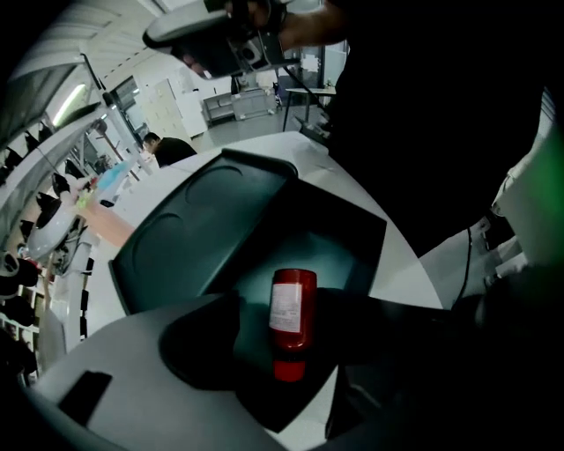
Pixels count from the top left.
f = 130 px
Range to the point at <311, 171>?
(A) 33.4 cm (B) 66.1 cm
A
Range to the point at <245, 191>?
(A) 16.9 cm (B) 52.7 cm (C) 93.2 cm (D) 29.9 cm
A
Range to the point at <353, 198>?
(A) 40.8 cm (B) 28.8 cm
B
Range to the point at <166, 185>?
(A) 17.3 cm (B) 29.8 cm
B
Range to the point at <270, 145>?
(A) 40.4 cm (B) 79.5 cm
A
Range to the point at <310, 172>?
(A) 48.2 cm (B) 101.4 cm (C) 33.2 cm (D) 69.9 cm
C
